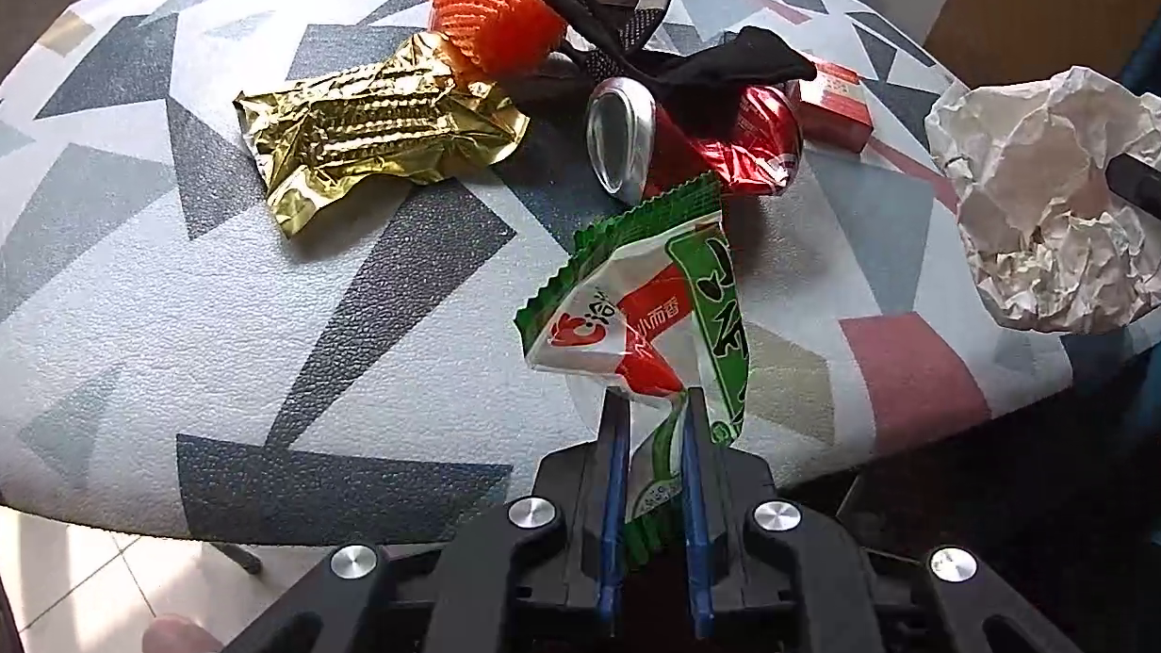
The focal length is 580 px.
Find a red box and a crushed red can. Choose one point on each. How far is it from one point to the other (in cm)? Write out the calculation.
Red box: pixel (829, 105), depth: about 37.2 cm
Crushed red can: pixel (641, 152), depth: about 23.9 cm
Gap in the image plane: about 13.9 cm
Depth gap = 37.2 - 23.9 = 13.3 cm
Distance = sqrt(gap in the image plane^2 + depth gap^2) = sqrt(13.9^2 + 13.3^2) = 19.2 cm
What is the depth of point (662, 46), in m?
0.420
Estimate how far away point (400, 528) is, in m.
0.158
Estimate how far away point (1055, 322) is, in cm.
19.5
